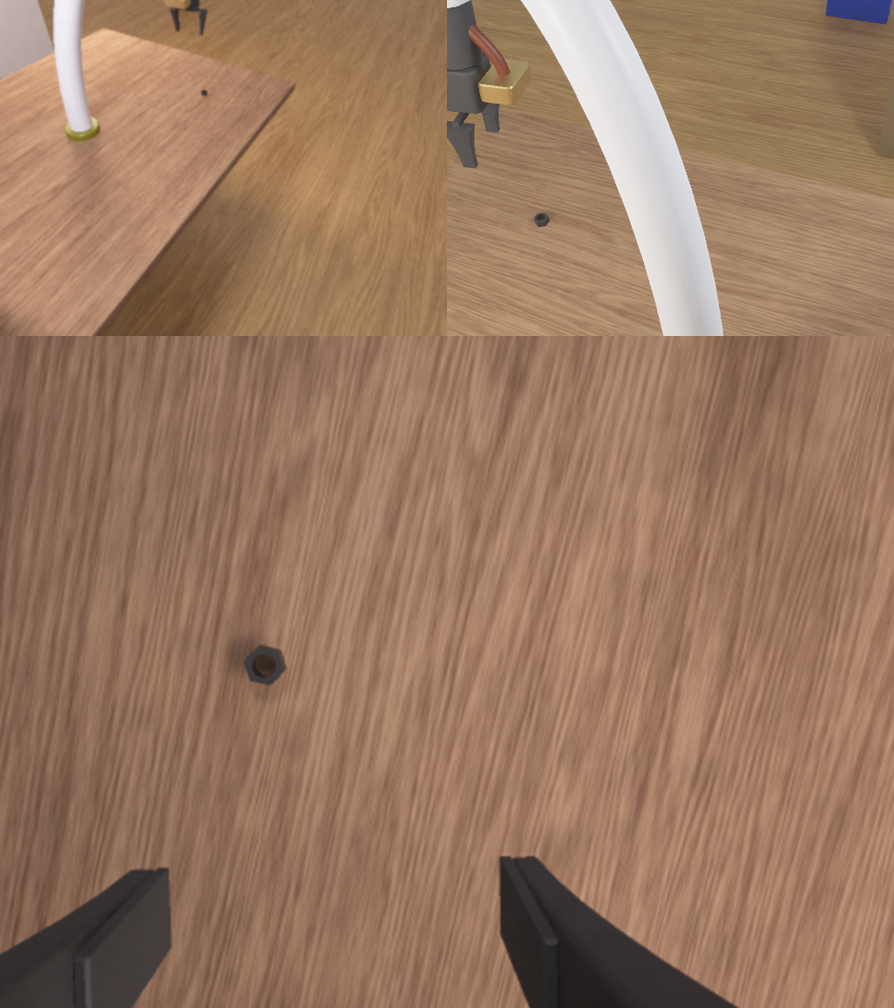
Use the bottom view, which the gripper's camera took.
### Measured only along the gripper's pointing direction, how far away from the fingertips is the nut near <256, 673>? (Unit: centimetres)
17.1

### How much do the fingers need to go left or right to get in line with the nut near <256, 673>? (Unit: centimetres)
left 5.9

